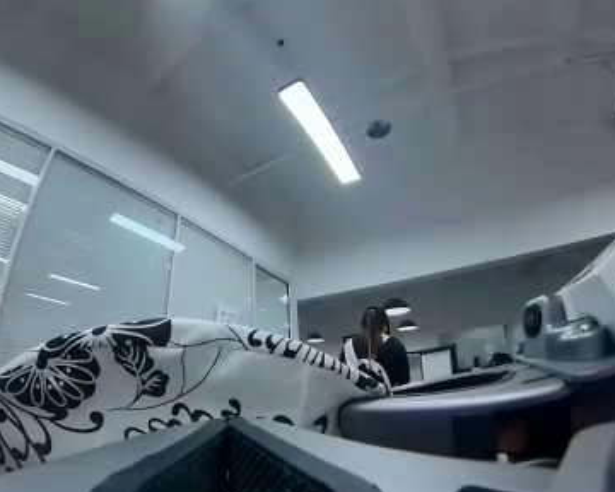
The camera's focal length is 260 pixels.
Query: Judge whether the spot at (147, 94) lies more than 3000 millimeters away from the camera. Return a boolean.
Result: false
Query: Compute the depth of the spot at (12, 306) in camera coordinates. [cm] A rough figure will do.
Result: approx. 68 centimeters
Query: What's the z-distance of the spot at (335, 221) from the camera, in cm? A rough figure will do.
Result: approx. 387 centimeters
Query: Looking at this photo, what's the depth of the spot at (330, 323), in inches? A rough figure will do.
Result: approx. 206 inches
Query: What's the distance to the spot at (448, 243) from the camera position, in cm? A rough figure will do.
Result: approx. 315 centimeters
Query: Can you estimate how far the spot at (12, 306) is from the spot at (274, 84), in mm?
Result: approx. 2783 millimeters
